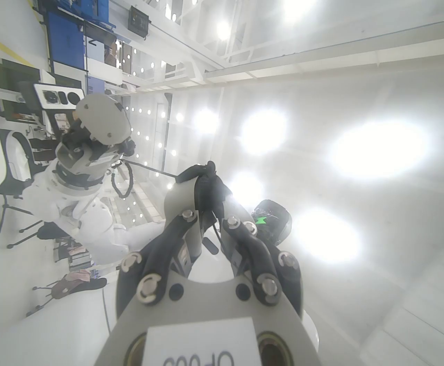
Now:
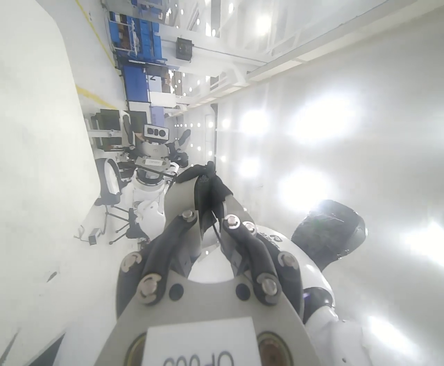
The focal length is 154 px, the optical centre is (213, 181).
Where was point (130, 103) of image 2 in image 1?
[56, 64]
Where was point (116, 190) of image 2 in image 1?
[25, 175]
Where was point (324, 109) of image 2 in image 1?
[266, 122]
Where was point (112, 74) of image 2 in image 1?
[28, 17]
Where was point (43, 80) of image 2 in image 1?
out of view
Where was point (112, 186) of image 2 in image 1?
[19, 170]
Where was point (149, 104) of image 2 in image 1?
[85, 72]
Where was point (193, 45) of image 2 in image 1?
[150, 22]
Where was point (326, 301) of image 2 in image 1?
hidden
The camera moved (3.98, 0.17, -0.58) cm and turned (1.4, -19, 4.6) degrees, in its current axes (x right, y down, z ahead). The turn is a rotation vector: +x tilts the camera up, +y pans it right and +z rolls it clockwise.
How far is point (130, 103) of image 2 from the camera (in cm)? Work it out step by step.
Same point in image 1: (56, 64)
Lens distortion: small
Corrected for the turn = (56, 64) rotated by (-1.4, 19, -4.6) degrees = (131, 103)
Parallax in x = 131 - 130 = 1 px, too small to triangulate
Depth ≈ 535.6 cm
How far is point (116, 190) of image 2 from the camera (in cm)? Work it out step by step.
Same point in image 1: (25, 175)
Lens distortion: small
Corrected for the turn = (25, 175) rotated by (-1.4, 19, -4.6) degrees = (118, 189)
Parallax in x = 118 - 116 = 2 px, too small to triangulate
Depth ≈ 234.3 cm
